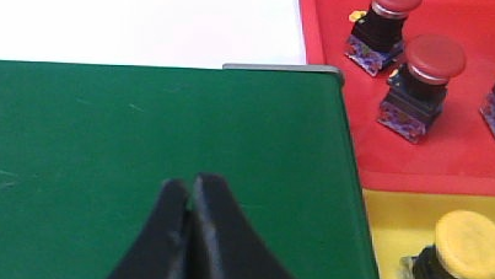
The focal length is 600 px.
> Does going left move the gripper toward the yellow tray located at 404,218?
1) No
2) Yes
1)
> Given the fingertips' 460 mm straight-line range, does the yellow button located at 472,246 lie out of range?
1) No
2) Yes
1)
